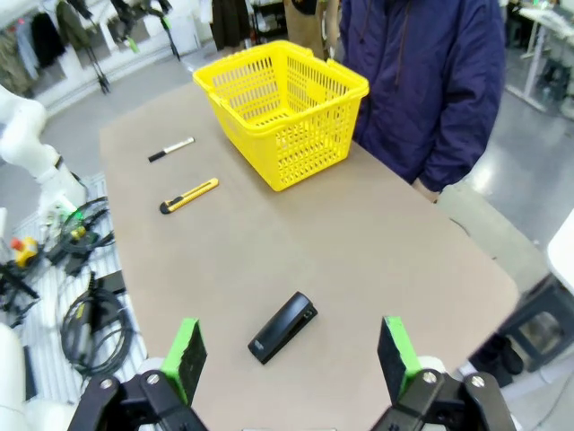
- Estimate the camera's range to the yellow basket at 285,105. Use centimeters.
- About 85.3 centimeters.
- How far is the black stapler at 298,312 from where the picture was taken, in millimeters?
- About 453 millimeters from the camera.
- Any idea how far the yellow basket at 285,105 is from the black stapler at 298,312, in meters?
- Roughly 0.601 meters in a straight line.
